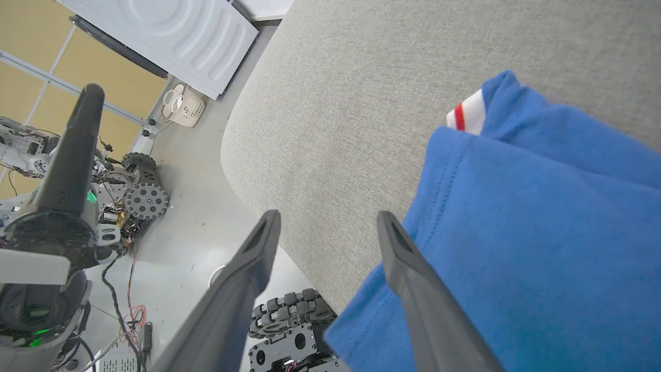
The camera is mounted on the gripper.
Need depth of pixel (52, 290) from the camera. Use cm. Around 17.6 cm
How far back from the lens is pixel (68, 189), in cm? Around 17.5 cm
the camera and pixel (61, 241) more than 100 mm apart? Yes
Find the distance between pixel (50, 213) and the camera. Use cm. Around 16.8 cm
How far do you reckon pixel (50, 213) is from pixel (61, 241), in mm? Around 20 mm
